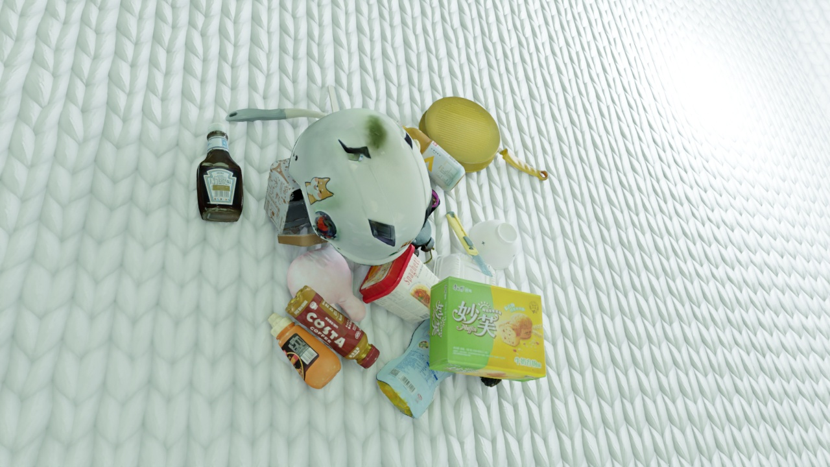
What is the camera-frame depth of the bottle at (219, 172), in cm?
108.9
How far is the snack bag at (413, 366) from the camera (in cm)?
109.3
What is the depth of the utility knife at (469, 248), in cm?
123.3
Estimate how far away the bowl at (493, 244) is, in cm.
129.5
